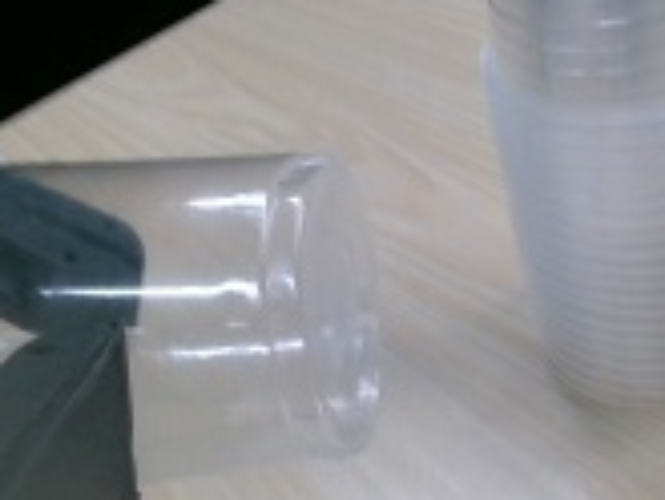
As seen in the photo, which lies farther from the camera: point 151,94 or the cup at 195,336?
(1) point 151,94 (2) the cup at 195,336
(1) point 151,94
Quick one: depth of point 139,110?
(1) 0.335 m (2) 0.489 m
(2) 0.489 m
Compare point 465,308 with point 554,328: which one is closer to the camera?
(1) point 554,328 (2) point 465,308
(1) point 554,328
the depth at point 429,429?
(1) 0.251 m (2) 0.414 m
(1) 0.251 m
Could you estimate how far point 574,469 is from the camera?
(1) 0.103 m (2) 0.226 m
(2) 0.226 m
